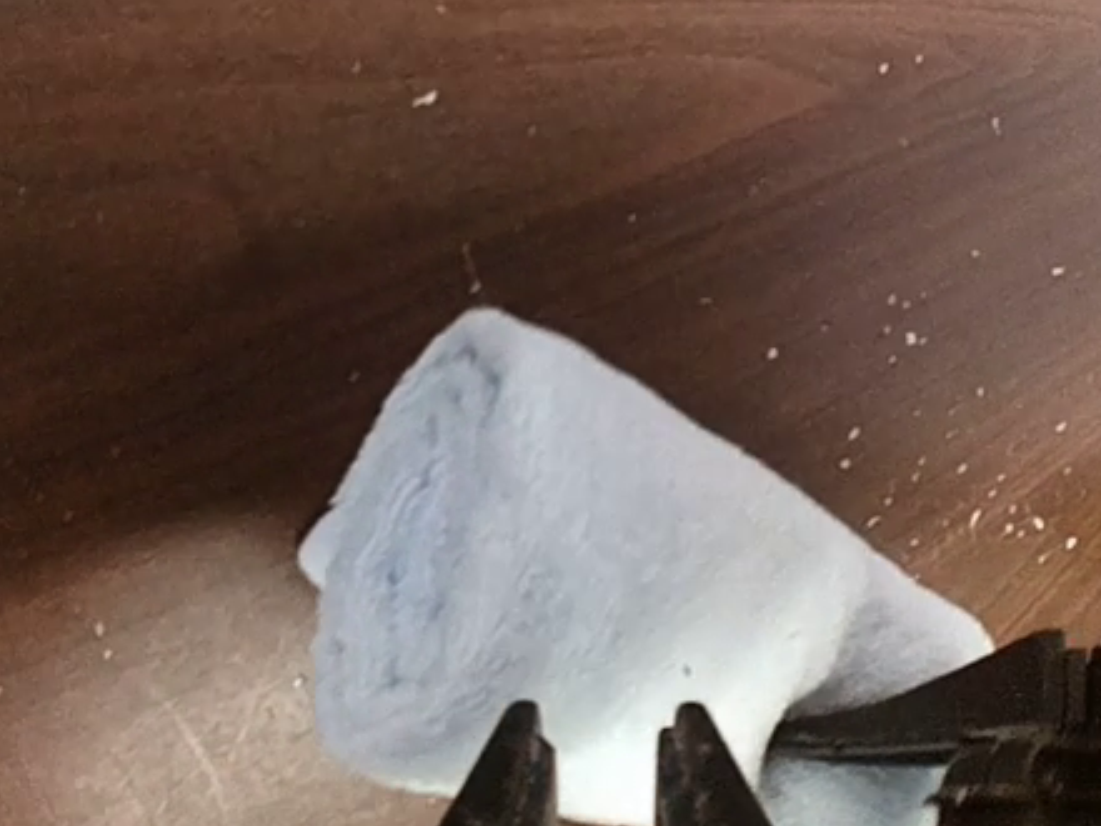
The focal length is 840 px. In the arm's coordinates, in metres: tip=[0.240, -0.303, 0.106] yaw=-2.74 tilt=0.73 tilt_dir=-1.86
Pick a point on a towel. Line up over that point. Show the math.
Towel: at (539, 534)
Spot straight below the gripper: (511, 675)
Gap right in the image ≈ 0.006 m
Gap up in the image ≈ 0.021 m
Image right, in the arm's axes = (cos(yaw), sin(yaw)) = (cos(-2.74), sin(-2.74)) = (-0.920, -0.391)
Image up, in the arm's axes = (-sin(yaw), cos(yaw)) = (0.391, -0.920)
Move = gap right * image right + gap up * image up = 0.006 * (-0.920, -0.391) + 0.021 * (0.391, -0.920) = (0.003, -0.022) m
Goal = tip + move = (0.240, -0.303) + (0.003, -0.022) = (0.243, -0.325) m
Distance to move = sqrt(0.003^2 + (-0.022)^2) = 0.022 m
Lined up before moving (within 0.02 m)? 0.022 >= 0.02, so no
